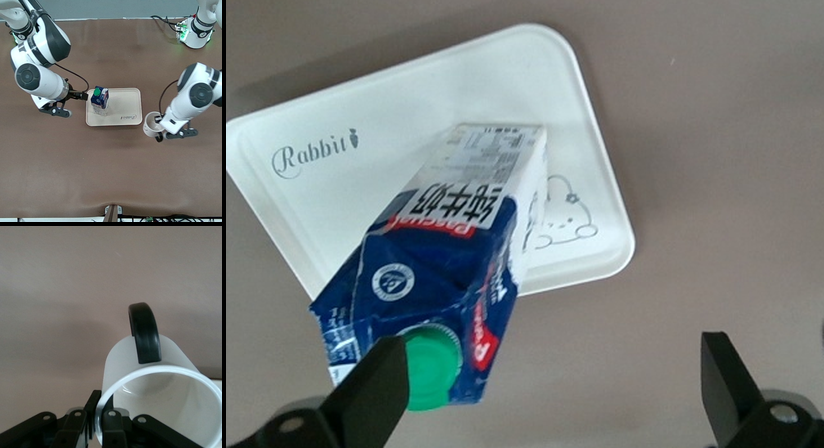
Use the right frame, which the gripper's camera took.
Q1. Say how far the tool tip is from the tray at <431, 118>. Tell me briefly.
A1. 26 cm.

Q2. Along the approach vector, what's the offset from the TCP to the green cap at <431, 366>? Tell me briefly.
A2. Roughly 3 cm.

Q3. In its own camera frame, must the tool tip rise or drop to point straight at the green cap at <431, 366>? Answer in a sentence.
A3. The gripper should go down.

Q4. The gripper needs to line up with the green cap at <431, 366>; what side-to-side move does that take? Tell me briefly.
A4. Best guess: 5 cm left.

